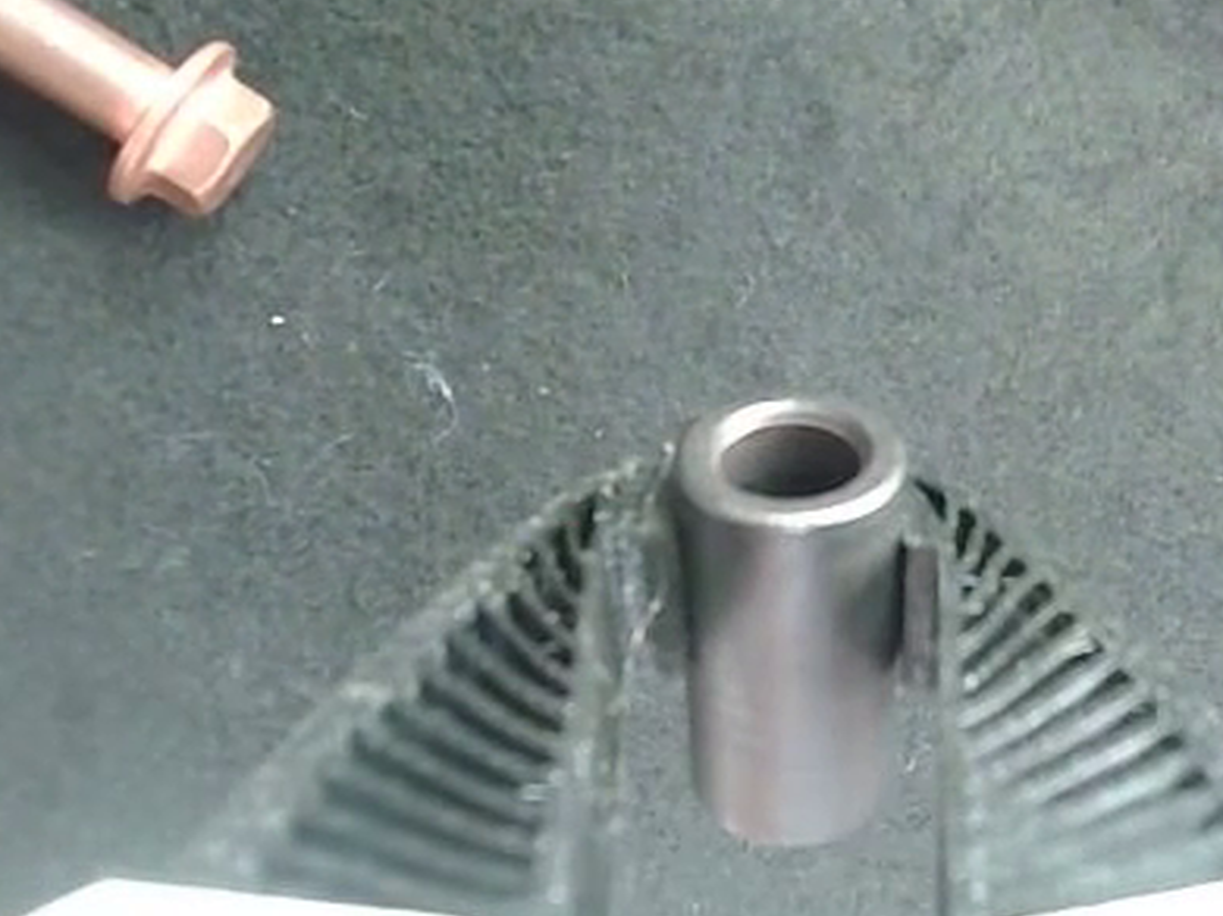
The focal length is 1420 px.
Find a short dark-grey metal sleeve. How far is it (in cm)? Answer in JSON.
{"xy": [791, 650], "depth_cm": 11.9}
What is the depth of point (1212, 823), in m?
0.088
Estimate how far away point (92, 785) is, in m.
0.167
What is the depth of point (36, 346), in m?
0.164
